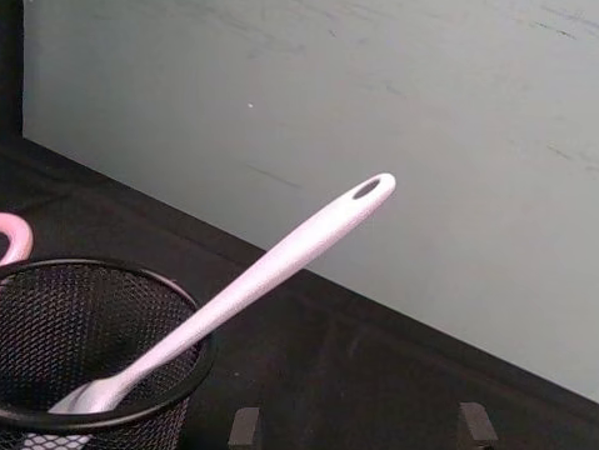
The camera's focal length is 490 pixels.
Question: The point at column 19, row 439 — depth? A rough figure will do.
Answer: 14 centimetres

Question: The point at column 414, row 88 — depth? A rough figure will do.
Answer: 66 centimetres

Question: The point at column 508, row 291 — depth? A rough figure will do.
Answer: 70 centimetres

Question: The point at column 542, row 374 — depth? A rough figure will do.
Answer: 73 centimetres

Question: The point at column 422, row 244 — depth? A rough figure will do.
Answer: 73 centimetres

